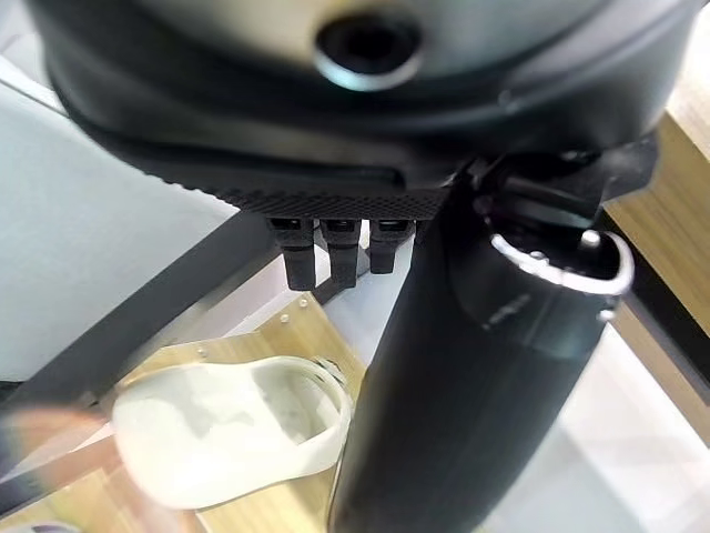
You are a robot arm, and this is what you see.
Depth to pixel (56,484), please. Give it in cm.
~19.8 cm
Pixel (482,464) vs pixel (62,361): is the first one farther from the camera? (Y/N)
N
From the camera, how far is pixel (681,231)? Give it in cm.
~22.7 cm
Please compute the straight-line distance between pixel (501,462) and pixel (681,231). Give it in cm.
~25.9 cm
